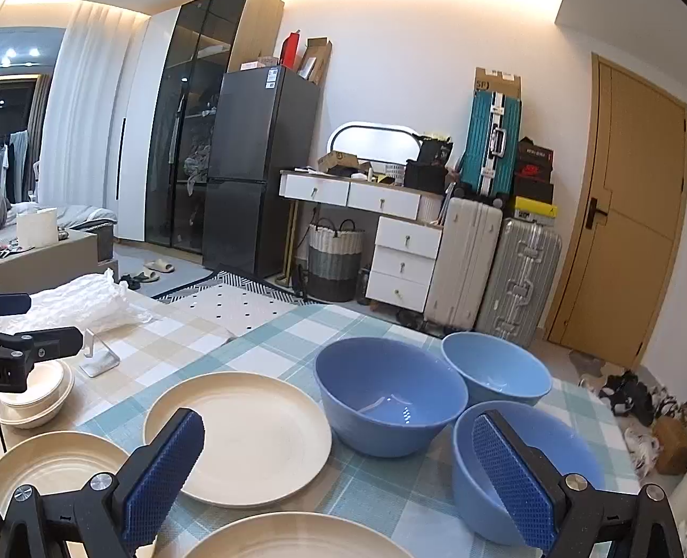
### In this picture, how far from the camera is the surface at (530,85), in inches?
75 in

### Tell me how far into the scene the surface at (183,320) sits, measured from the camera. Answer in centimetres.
79 cm

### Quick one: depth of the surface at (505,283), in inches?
69 in

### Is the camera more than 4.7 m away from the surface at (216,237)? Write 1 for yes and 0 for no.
0

